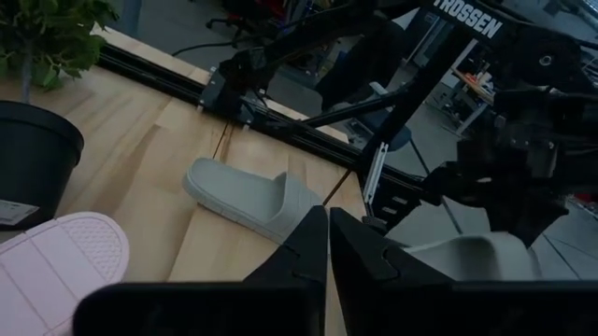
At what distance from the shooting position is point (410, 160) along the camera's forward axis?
127.39 inches

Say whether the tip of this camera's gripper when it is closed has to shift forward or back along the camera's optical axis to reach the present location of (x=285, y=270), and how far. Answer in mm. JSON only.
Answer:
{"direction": "back", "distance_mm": 47}

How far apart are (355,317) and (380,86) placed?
2.010 metres

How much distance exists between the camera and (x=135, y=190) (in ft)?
1.452

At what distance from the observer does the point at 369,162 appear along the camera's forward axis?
0.760 metres

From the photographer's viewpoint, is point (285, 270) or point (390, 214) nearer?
point (285, 270)

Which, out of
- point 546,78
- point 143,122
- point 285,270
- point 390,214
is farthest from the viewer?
point 390,214

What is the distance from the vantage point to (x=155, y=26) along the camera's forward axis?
2850mm

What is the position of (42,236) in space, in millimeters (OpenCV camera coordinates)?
(-238, 61, 275)

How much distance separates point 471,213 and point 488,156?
331.8 centimetres

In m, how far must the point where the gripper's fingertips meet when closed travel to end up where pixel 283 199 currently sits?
0.322

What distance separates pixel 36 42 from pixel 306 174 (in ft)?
1.660

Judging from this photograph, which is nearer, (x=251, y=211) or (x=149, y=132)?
(x=251, y=211)

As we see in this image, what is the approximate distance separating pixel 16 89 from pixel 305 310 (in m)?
0.639

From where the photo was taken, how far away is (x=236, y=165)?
589 millimetres

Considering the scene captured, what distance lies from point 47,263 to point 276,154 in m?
0.465

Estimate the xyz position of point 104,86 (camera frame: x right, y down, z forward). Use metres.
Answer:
(-0.377, -0.162, 0.574)

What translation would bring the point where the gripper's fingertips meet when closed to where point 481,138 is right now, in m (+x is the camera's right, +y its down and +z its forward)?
(0.191, -0.055, 0.224)

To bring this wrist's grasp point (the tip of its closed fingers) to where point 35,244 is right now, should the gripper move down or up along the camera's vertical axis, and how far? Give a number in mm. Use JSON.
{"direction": "down", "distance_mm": 47}

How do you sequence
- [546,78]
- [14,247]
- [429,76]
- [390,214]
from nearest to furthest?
1. [14,247]
2. [546,78]
3. [429,76]
4. [390,214]

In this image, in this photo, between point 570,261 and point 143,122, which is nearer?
point 143,122

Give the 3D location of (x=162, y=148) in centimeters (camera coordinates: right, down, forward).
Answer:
(-24.4, -3.8, 52.9)

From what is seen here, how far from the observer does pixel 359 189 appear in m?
0.744

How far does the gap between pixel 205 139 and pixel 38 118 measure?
295 mm

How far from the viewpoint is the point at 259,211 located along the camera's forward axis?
1.384ft

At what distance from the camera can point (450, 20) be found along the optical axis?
39.7 cm

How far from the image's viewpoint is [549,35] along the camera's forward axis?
336 mm
